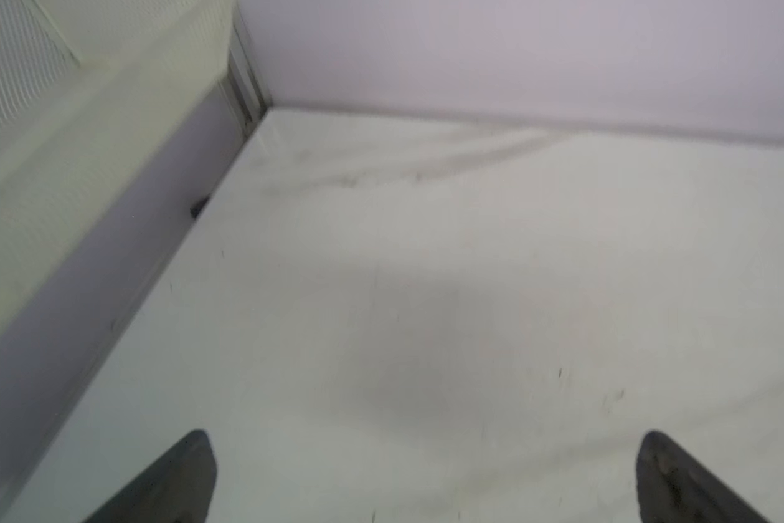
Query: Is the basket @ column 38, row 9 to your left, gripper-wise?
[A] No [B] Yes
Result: B
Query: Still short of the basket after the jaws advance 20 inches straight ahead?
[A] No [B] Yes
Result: A
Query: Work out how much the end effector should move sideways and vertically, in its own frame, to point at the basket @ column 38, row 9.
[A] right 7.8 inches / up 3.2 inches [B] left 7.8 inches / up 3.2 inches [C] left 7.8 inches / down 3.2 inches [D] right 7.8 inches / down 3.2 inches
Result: B
